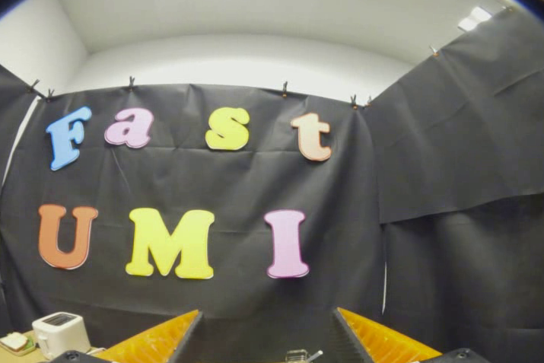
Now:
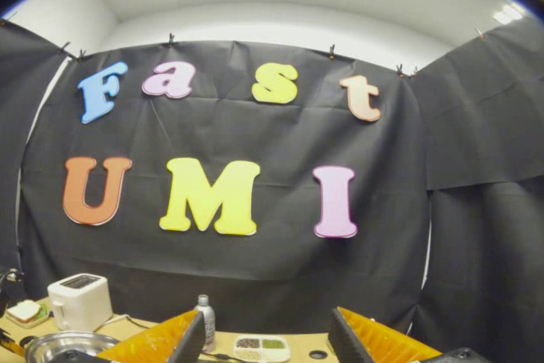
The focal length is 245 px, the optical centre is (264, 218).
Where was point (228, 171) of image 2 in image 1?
[185, 220]
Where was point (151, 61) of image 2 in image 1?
[113, 106]
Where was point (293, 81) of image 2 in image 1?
[245, 125]
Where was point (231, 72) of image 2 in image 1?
[187, 119]
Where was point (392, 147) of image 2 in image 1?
[344, 183]
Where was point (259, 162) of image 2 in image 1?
[213, 210]
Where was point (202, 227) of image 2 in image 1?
[163, 272]
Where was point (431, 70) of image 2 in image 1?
[383, 99]
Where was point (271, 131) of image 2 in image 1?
[224, 178]
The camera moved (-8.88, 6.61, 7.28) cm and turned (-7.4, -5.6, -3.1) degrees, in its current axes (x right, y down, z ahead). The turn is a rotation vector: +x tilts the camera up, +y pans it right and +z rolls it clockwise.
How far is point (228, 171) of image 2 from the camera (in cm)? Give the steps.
Match in image 1: (185, 220)
Lens distortion: too large to triangulate
Estimated depth ≈ 91.1 cm
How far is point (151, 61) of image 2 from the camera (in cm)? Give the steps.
Match in image 1: (113, 106)
Lens distortion: too large to triangulate
Estimated depth ≈ 87.0 cm
